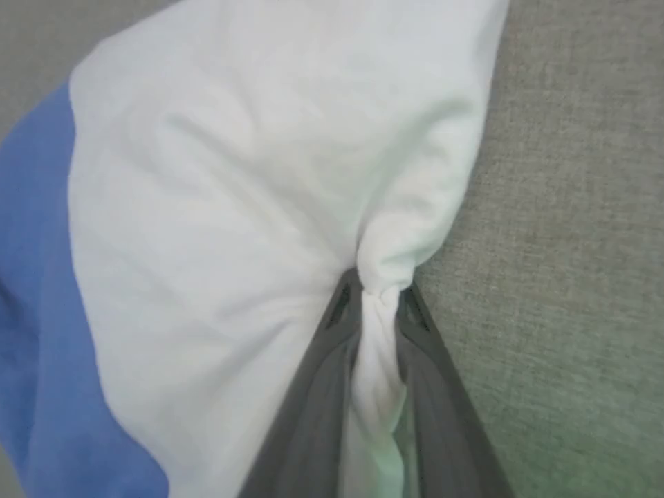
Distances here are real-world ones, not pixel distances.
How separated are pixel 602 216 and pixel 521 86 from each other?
0.040m

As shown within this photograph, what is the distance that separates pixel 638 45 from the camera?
7.5 centimetres

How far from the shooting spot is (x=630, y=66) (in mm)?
75

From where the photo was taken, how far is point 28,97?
20.9 cm

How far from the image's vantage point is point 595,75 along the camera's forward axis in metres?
0.078

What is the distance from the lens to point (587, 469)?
7.0 cm

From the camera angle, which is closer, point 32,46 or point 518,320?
point 518,320

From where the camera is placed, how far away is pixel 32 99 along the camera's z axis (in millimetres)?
205

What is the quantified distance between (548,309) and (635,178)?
0.121 feet

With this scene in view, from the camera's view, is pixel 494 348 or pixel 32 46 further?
pixel 32 46

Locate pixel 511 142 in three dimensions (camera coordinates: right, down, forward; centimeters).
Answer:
(4.7, -2.8, 8.5)

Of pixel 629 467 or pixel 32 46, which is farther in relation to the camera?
pixel 32 46

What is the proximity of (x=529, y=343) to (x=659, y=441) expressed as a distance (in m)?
0.032

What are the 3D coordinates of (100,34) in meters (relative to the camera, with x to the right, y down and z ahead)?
(-0.121, -0.113, 0.183)

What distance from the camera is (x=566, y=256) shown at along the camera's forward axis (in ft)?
0.251

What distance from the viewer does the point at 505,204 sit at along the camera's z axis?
0.084 meters

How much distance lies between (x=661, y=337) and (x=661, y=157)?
0.135ft

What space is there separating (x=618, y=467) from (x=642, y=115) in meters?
0.082

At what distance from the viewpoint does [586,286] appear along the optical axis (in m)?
0.074

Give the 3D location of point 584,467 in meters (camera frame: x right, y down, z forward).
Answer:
(0.057, 0.050, 0.071)
